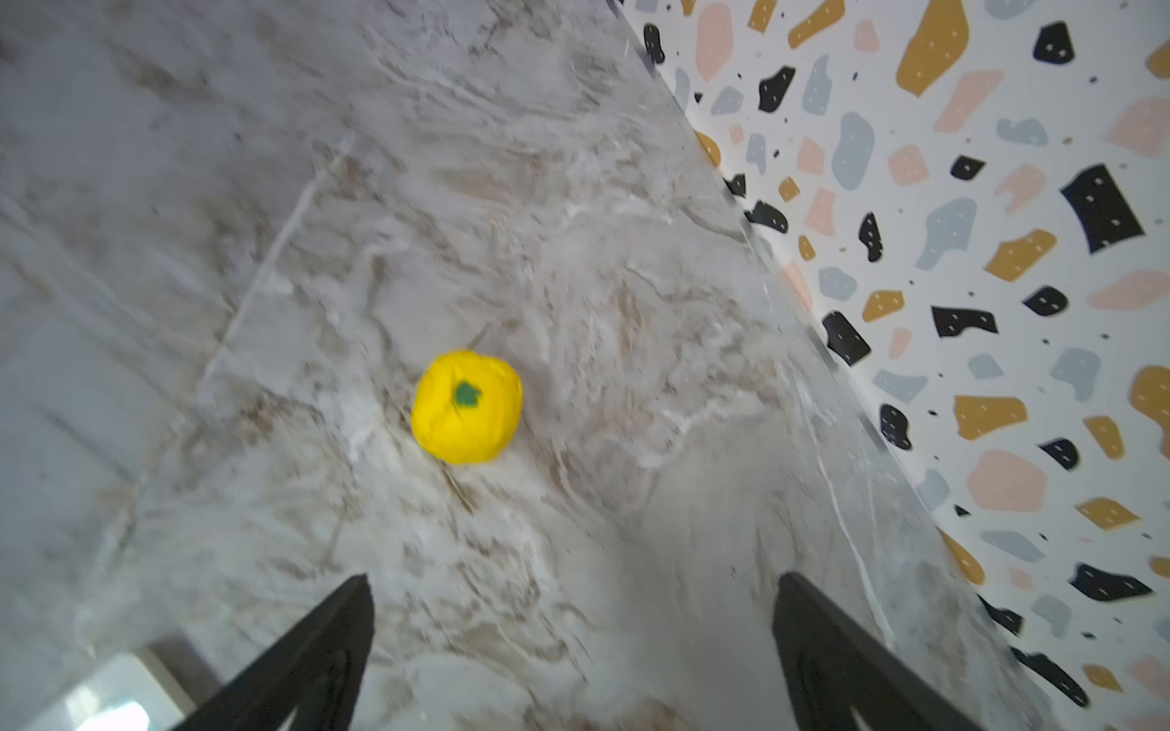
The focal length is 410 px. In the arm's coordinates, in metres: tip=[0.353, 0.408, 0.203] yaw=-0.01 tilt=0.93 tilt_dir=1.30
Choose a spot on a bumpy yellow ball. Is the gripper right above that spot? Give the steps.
Bumpy yellow ball: at (469, 399)
Going straight down, the gripper lands at: (474, 572)
Gap right in the picture ≈ -0.018 m
Gap up in the picture ≈ 0.081 m
Picture right, in the arm's axes = (cos(yaw), sin(yaw)) = (cos(-0.01), sin(-0.01)) = (1.000, -0.010)
Picture up, in the arm's axes = (-sin(yaw), cos(yaw)) = (0.010, 1.000)
Move = gap right * picture right + gap up * picture up = -0.018 * (1.000, -0.010) + 0.081 * (0.010, 1.000) = (-0.017, 0.081) m
New position = tip + move = (0.353, 0.408) + (-0.017, 0.081) = (0.336, 0.489) m
Length of the move = sqrt((-0.017)^2 + 0.081^2) = 0.083 m
Lined up (within 0.02 m)? 0.083 >= 0.02, so no
